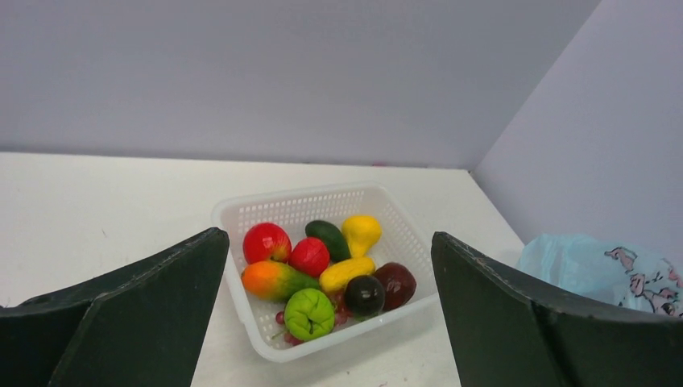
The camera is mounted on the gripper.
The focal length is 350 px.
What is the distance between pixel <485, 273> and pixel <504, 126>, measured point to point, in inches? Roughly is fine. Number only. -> 40
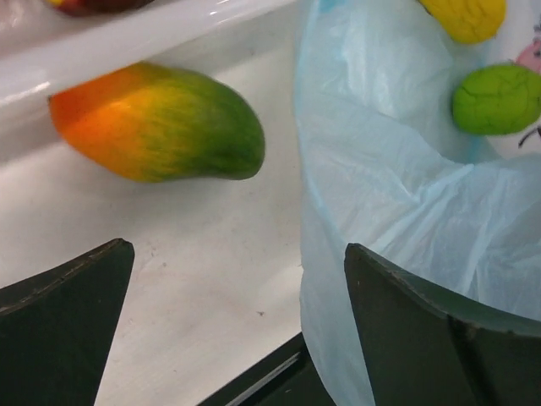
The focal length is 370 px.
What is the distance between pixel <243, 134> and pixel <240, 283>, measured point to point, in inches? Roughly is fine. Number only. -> 5
